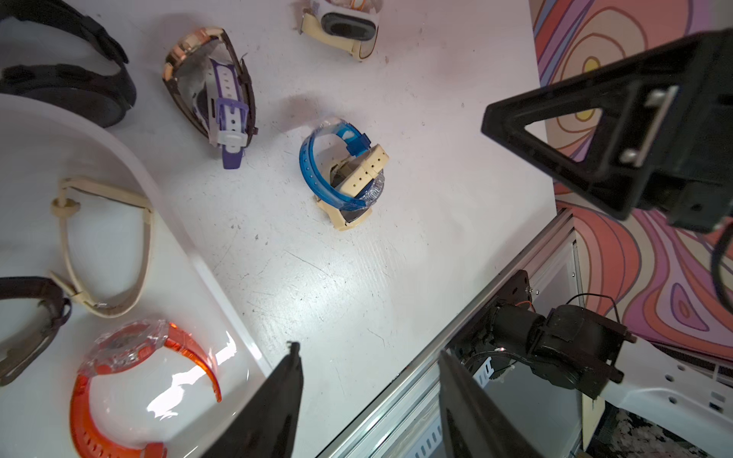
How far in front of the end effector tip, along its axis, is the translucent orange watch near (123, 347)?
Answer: About 47mm along the axis.
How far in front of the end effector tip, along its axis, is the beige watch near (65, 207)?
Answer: About 73mm along the axis.
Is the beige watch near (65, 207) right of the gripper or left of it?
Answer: Left, that's it.
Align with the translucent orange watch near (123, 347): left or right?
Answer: The translucent orange watch near (123, 347)? left.
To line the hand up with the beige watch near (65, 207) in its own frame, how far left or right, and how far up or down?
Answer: It's 174mm to the left and 30mm up.
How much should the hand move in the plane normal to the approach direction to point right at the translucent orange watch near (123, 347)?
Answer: You'd move 152mm to the left and 47mm down.
